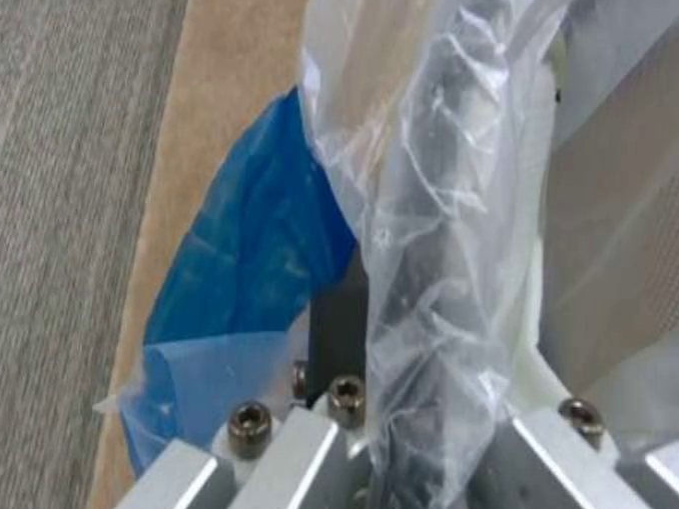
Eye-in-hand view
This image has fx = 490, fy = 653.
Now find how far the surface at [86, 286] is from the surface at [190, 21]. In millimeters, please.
258 mm
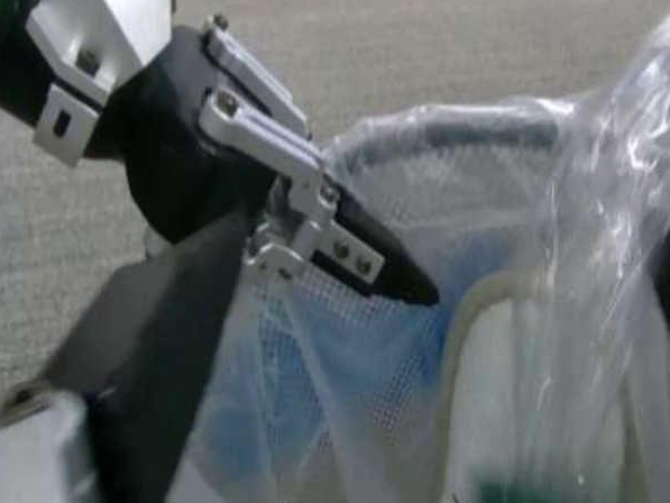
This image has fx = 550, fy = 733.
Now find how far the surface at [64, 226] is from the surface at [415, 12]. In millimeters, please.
946 mm
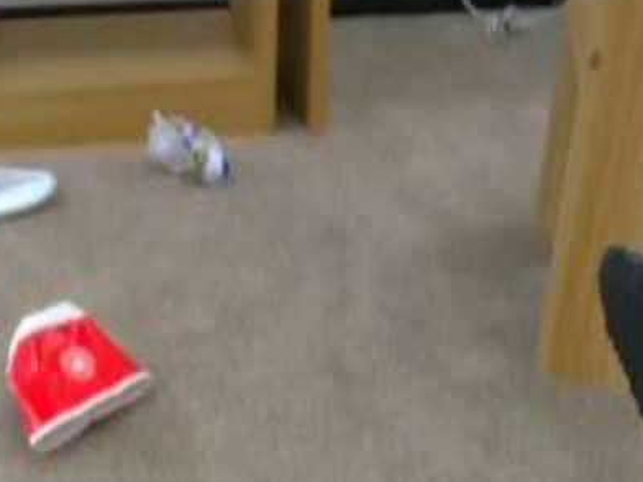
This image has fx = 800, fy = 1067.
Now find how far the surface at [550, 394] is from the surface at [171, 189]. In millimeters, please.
638 mm
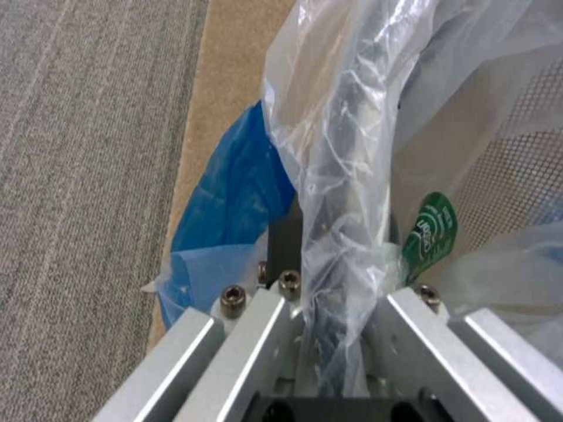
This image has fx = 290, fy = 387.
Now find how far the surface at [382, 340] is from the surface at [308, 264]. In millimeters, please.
29 mm
